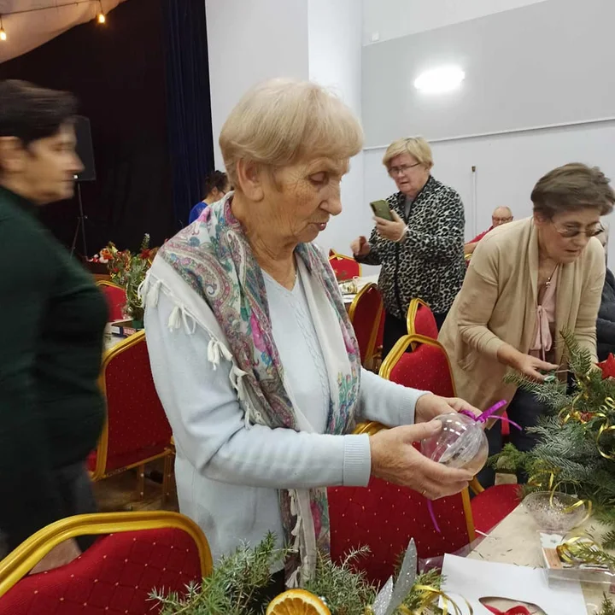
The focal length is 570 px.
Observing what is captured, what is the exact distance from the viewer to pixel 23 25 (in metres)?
6.44

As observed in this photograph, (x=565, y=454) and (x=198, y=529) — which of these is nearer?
(x=198, y=529)

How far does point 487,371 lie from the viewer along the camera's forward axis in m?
1.99

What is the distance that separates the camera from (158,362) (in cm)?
95

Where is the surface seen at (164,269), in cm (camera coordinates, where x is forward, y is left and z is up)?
(98, 24, 6)

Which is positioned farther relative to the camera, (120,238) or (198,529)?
(120,238)

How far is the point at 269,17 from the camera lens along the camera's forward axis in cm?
546

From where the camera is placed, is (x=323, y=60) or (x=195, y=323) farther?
(x=323, y=60)

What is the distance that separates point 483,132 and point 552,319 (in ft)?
13.3

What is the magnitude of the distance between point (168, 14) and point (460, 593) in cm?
629

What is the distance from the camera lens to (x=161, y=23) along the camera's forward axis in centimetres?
615

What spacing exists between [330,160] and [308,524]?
0.67m

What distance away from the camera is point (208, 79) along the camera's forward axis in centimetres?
605

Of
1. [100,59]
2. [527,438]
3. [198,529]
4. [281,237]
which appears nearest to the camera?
[198,529]

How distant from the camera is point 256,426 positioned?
978 millimetres

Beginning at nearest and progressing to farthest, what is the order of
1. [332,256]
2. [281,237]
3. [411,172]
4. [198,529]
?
[198,529]
[281,237]
[411,172]
[332,256]

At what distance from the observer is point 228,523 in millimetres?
1060

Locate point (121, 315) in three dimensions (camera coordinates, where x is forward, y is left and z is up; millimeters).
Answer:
(3213, 1039, -45)

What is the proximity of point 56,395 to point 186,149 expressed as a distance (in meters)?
5.48

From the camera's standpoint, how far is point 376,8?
19.8 feet

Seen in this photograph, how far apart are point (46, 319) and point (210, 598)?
779 millimetres

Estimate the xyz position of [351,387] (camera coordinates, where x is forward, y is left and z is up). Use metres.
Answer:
(1.17, -0.09, -0.16)

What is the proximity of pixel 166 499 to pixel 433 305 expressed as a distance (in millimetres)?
1596
